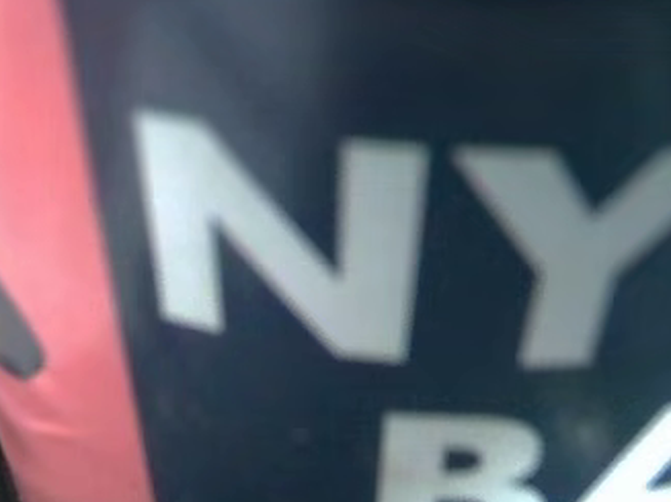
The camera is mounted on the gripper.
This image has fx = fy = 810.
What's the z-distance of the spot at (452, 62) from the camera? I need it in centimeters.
Depth: 3.8 cm.
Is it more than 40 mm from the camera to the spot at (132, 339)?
yes
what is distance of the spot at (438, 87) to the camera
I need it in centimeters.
Depth: 3.8 cm.
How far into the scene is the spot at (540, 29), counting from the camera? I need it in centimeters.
The depth is 3.7 cm.
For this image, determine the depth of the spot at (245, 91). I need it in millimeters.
Estimated at 40 mm.
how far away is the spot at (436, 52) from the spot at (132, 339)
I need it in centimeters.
Around 2.7 cm.
